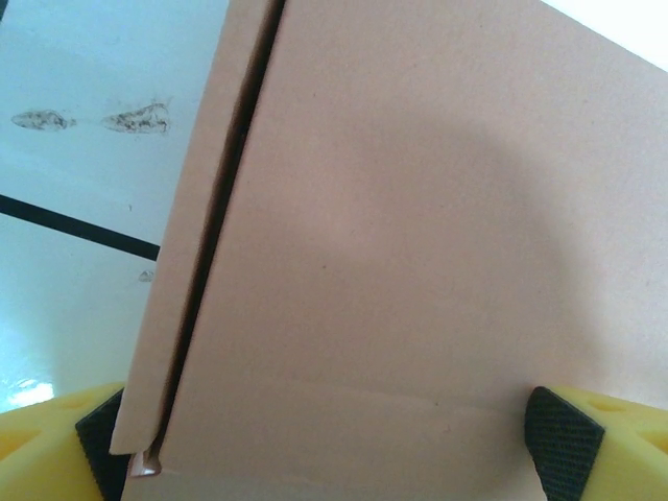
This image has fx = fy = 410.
How far does the surface at (22,32) lie from the point of view of this shot? A rough figure will do.
Answer: 4 inches
how about the surface at (299,248), is it farther than 5 inches from the camera
a. Yes b. No
Answer: b
What's the as-the-crow-flies distance from the surface at (515,136) to the surface at (335,452)?
a. 5 inches b. 3 inches c. 9 inches
Answer: b
